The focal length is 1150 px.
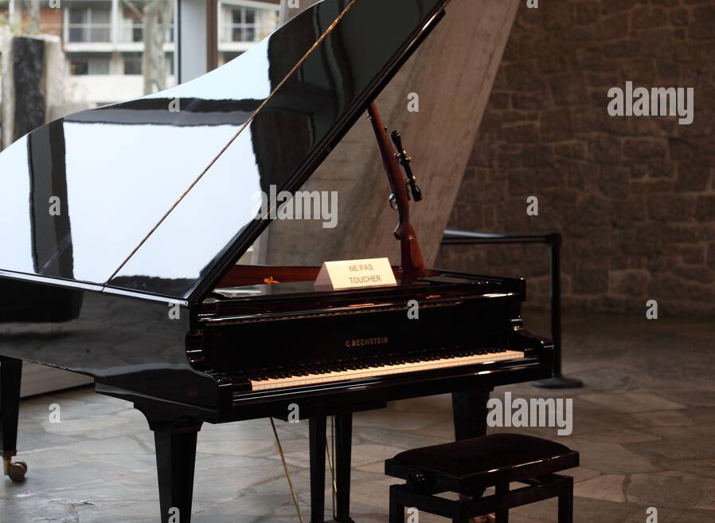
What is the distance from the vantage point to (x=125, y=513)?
4185 millimetres

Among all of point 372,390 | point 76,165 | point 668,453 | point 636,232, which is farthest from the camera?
point 636,232

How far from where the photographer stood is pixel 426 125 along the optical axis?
219 inches

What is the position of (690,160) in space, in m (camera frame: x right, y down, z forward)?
(2.65, -0.80, 9.26)

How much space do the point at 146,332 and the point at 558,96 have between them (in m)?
7.10

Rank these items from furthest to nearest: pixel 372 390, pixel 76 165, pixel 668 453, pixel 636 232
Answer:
pixel 636 232, pixel 668 453, pixel 76 165, pixel 372 390

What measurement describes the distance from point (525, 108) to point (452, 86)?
13.9 ft

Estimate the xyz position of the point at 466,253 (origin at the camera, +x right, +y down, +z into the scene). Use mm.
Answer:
(928, -65, 9871)

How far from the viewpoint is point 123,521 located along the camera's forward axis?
4088 mm

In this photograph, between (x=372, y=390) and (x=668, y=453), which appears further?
(x=668, y=453)

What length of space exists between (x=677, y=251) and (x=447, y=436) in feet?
14.9

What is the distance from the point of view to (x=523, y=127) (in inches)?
382

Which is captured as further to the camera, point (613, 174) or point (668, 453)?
point (613, 174)

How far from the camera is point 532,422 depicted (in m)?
5.82

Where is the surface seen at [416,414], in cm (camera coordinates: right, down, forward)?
(30, 78, 592)

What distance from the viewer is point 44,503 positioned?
14.1 ft

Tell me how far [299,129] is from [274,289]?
576 mm

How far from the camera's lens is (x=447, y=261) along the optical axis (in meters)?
9.78

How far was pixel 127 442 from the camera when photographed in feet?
17.3

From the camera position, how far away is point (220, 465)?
4934mm

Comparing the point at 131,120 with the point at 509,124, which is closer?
the point at 131,120

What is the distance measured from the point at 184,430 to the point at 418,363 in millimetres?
775

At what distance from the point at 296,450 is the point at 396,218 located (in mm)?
1233
